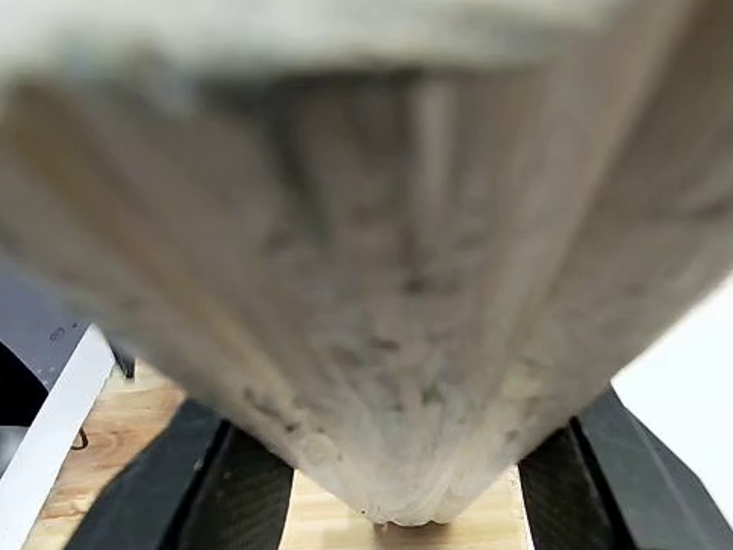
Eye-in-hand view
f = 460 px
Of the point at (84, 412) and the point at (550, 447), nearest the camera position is the point at (550, 447).
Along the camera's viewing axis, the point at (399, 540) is 18.0 centimeters out.
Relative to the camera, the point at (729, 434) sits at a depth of 20.3 centimeters.
